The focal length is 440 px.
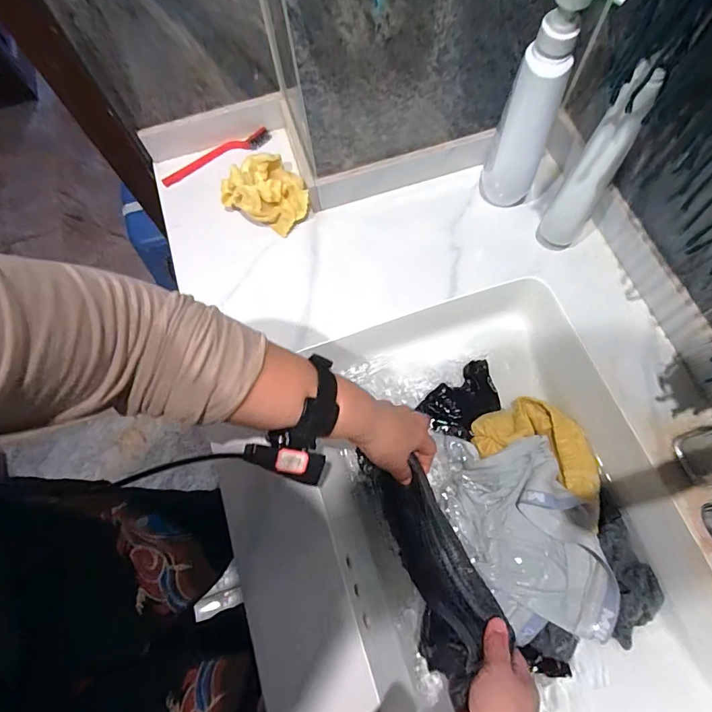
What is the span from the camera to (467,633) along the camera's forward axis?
1.384ft

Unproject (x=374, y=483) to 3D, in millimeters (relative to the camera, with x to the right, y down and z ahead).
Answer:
(22, 153, 531)

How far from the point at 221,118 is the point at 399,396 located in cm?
44.9

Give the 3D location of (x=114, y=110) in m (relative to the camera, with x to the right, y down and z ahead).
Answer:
(-0.296, -0.301, 0.552)

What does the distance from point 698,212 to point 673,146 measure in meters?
0.07

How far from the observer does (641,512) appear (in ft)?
1.62

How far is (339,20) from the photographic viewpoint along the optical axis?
1.314 feet

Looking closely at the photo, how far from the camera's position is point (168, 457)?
129.3cm

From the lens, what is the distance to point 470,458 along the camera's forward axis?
535 mm

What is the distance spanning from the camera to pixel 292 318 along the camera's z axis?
0.54m

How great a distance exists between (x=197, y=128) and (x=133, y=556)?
1.766 feet

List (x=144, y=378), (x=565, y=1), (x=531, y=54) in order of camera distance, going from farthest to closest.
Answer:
(x=531, y=54), (x=565, y=1), (x=144, y=378)

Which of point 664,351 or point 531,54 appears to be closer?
point 531,54

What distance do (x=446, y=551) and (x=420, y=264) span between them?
0.34m

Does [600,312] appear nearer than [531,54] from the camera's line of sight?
No

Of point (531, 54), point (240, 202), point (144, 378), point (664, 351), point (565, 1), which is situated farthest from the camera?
point (240, 202)

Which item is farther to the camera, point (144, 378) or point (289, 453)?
point (289, 453)

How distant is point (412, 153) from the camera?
0.57m

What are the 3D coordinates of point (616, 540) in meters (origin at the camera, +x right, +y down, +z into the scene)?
(0.290, 0.205, 0.488)

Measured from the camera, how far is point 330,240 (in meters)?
0.58

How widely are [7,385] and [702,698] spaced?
64.9cm

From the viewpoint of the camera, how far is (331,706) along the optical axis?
0.41 meters

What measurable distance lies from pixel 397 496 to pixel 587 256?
378mm
